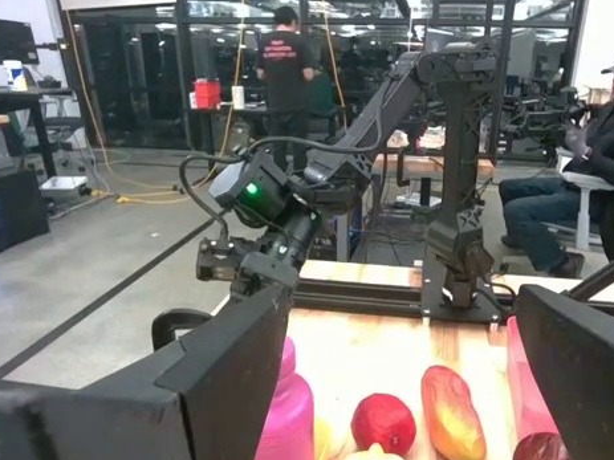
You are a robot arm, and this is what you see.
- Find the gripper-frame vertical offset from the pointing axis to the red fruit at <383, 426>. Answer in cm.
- 27.1 centimeters down
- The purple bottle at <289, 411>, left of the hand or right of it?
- left
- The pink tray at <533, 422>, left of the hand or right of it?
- right
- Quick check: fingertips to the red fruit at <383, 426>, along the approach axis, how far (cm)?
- 23.4 centimeters
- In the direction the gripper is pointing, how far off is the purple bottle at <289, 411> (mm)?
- 181 millimeters
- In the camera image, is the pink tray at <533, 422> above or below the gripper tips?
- below
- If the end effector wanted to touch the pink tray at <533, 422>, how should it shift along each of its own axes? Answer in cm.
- 16.8 centimeters right, then 30.2 centimeters down, then 27.0 centimeters forward
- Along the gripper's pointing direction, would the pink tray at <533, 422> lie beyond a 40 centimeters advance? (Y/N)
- N
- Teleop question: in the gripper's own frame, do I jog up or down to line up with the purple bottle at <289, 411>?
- down
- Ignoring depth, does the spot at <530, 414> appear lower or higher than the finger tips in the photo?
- lower
